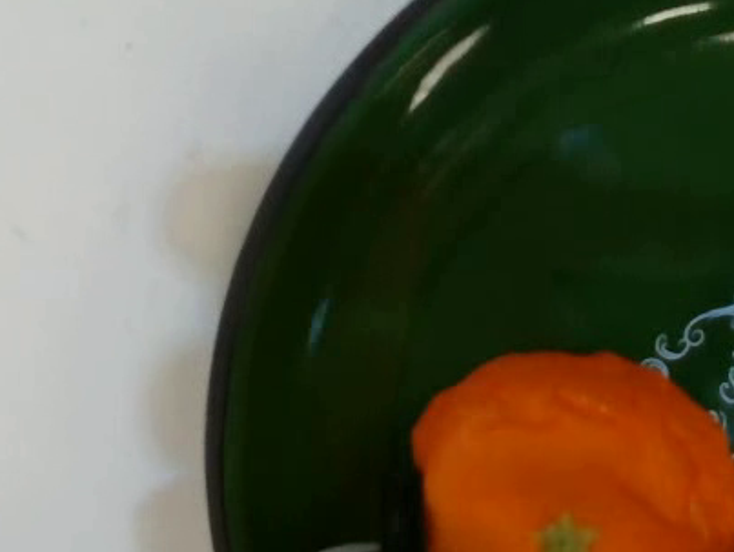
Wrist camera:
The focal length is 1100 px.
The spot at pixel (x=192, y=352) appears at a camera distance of 25.0 cm.
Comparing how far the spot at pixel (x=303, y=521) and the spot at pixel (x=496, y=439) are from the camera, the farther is the spot at pixel (x=303, y=521).
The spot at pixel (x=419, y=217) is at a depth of 22.9 cm.
